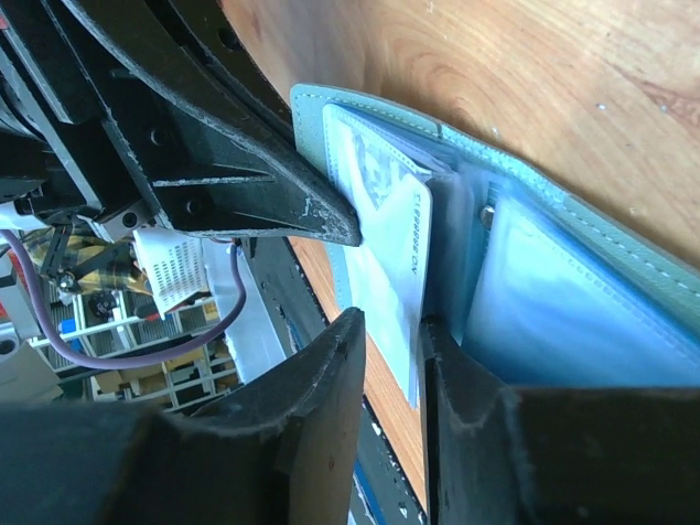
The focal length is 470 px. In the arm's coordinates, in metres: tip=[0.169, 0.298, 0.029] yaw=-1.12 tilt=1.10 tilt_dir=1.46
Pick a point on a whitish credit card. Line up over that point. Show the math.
Whitish credit card: at (394, 247)
Spot straight below the gripper: (397, 317)
Offset right in the image ≈ 0.001 m
Offset up in the image ≈ 0.024 m
Image right, in the arm's axes = (cos(yaw), sin(yaw)) = (cos(-1.12), sin(-1.12)) = (0.436, -0.900)
Image up, in the arm's axes = (-sin(yaw), cos(yaw)) = (0.900, 0.436)
Move = offset right · image right + offset up · image up = 0.001 · (0.436, -0.900) + 0.024 · (0.900, 0.436) = (0.022, 0.010) m
Goal = tip + move = (0.169, 0.298) + (0.022, 0.010) = (0.191, 0.308) m
Distance to move = √(0.022² + 0.010²) = 0.024 m
Lined up before the move (within 0.02 m)? 0.024 ≥ 0.02, so no
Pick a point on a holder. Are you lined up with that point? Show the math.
Holder: at (663, 320)
Spot straight below the gripper: (397, 317)
Offset right in the image ≈ 0.077 m
Offset up in the image ≈ 0.033 m
Image right, in the arm's axes = (cos(yaw), sin(yaw)) = (cos(-1.12), sin(-1.12)) = (0.436, -0.900)
Image up, in the arm's axes = (-sin(yaw), cos(yaw)) = (0.900, 0.436)
Move = offset right · image right + offset up · image up = 0.077 · (0.436, -0.900) + 0.033 · (0.900, 0.436) = (0.063, -0.055) m
Goal = tip + move = (0.169, 0.298) + (0.063, -0.055) = (0.232, 0.243) m
Distance to move = √(0.063² + (-0.055)²) = 0.084 m
Lined up (within 0.02 m)? 0.084 ≥ 0.02, so no
